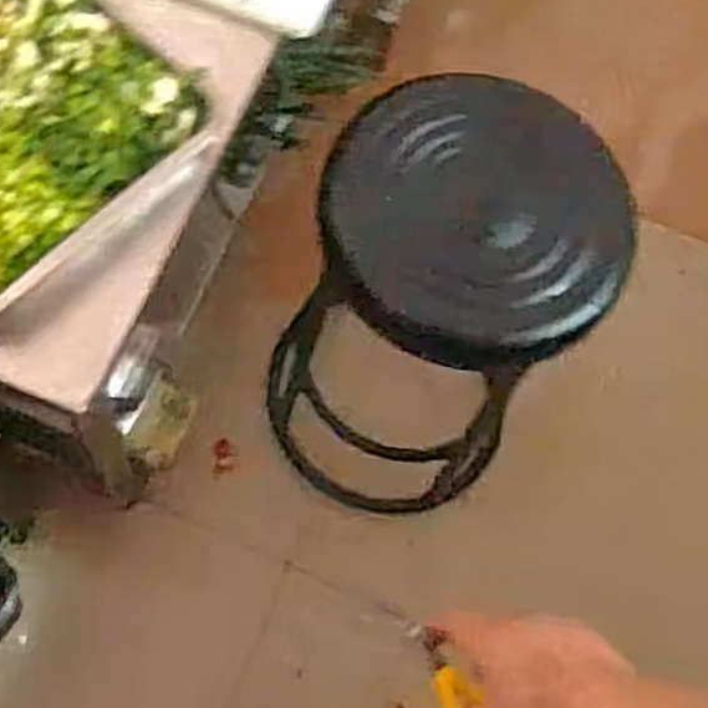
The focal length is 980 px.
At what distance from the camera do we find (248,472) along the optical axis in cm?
151.6

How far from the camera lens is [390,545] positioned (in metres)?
1.514

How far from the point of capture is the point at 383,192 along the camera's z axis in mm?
975

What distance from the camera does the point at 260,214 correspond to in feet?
4.796

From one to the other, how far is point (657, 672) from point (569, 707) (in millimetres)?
1039

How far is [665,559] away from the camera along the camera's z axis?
150.6 centimetres

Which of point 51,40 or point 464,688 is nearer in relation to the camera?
point 464,688

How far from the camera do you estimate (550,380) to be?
1.488m

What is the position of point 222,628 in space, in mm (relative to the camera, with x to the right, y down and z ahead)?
(-179, 357, 1339)

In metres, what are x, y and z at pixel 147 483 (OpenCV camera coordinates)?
(-0.280, 0.170, 1.321)

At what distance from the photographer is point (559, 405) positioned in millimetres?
1480

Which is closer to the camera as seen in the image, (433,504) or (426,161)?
(426,161)

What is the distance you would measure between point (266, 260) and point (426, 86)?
53.6 cm

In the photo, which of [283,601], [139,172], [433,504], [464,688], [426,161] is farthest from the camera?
[433,504]

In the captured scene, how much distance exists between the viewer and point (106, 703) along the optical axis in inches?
49.70

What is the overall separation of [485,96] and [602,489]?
69.4 cm

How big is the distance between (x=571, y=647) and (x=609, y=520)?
0.934 m

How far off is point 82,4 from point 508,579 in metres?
1.060

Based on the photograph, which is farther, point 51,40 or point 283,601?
point 283,601

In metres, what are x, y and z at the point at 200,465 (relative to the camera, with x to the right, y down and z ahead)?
(-0.236, 0.165, 1.502)

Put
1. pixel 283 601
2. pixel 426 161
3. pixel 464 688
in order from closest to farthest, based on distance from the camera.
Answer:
pixel 464 688 → pixel 426 161 → pixel 283 601

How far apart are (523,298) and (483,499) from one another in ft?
1.992

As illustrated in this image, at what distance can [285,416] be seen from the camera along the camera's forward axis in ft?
4.920
